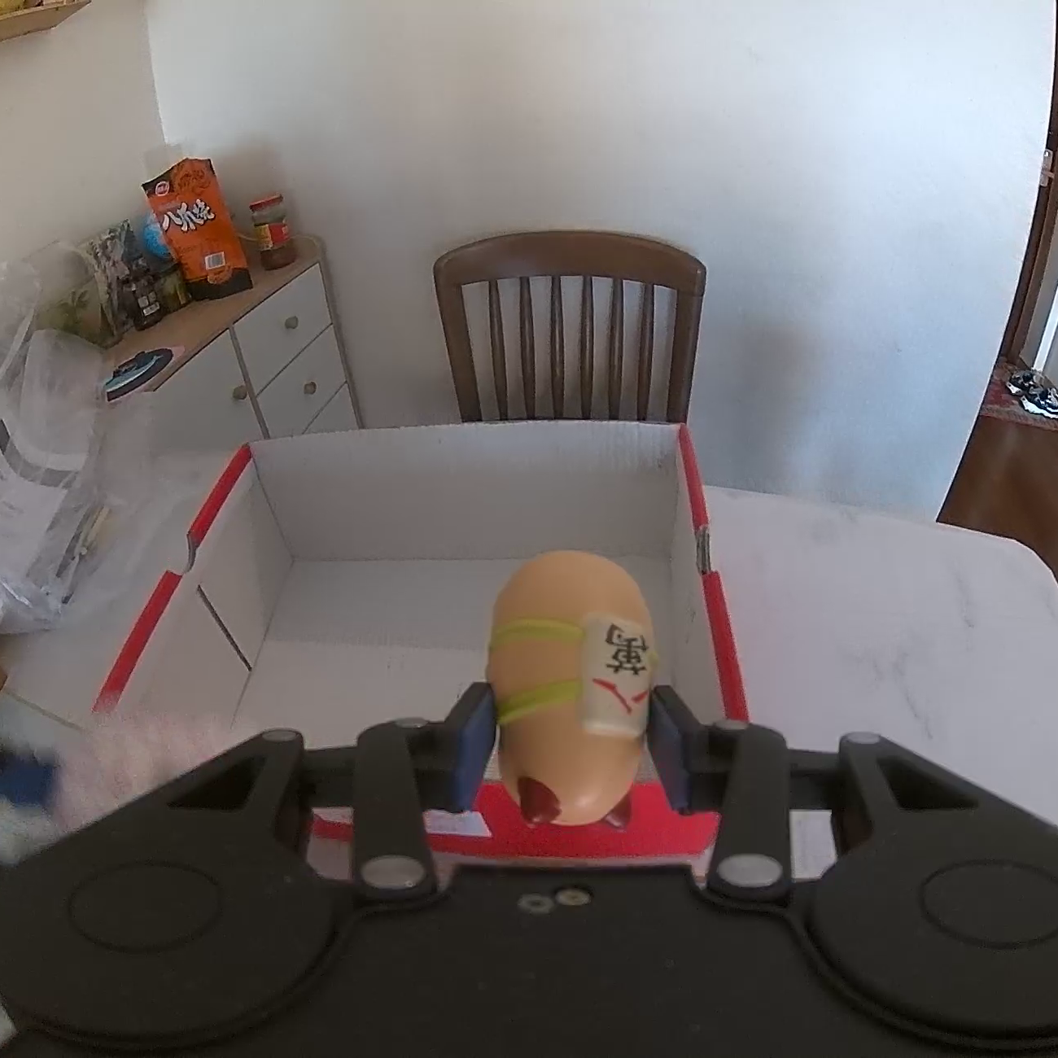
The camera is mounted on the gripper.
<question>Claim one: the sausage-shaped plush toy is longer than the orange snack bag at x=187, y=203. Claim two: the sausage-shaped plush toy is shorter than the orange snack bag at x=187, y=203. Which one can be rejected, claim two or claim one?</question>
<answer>Claim one</answer>
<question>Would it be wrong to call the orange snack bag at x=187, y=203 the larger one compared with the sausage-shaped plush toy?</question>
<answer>No</answer>
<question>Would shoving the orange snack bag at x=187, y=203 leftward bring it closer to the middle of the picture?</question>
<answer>No</answer>
